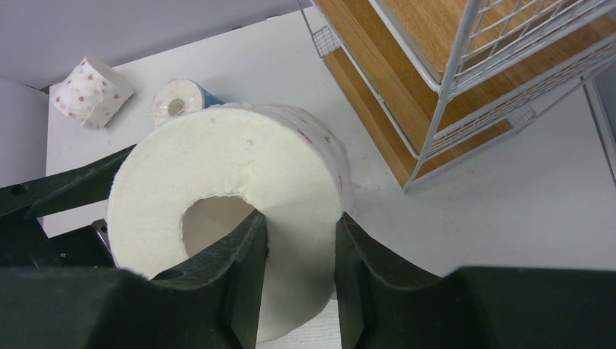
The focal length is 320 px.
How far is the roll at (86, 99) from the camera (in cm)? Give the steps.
True size ≈ 13.3 cm
Endpoints: (71, 118), (113, 69)
Size in the image = √((113 − 71)² + (118 − 69)²) = 65 px
Distance = focal length × true size ÷ size in the image = 320 × 13.3 ÷ 65 = 65.5 cm
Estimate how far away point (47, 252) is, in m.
0.21
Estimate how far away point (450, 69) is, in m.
0.12
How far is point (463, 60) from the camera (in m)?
0.13
